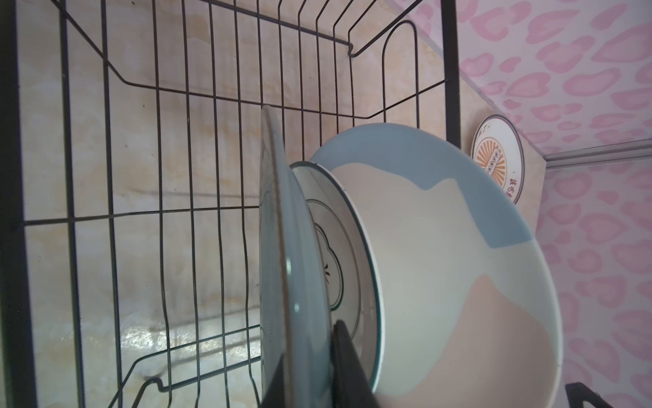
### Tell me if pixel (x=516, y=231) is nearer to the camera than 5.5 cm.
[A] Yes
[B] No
[B]

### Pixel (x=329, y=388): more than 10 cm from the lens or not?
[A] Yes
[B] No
[B]

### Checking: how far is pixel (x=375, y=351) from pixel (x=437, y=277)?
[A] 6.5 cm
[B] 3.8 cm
[A]

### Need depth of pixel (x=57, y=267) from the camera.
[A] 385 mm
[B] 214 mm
[B]

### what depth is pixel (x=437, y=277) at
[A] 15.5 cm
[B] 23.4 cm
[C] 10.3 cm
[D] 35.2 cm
[A]

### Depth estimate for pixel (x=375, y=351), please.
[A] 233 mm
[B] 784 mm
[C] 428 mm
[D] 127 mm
[D]

